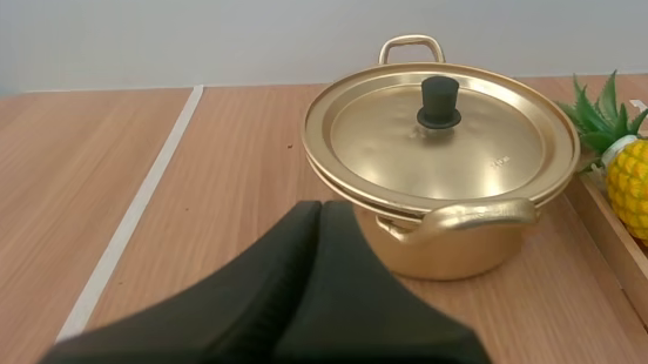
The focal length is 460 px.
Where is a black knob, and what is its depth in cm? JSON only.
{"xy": [438, 100], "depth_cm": 27.4}
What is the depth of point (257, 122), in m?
0.428
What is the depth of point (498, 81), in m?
0.338
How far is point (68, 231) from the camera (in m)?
0.305
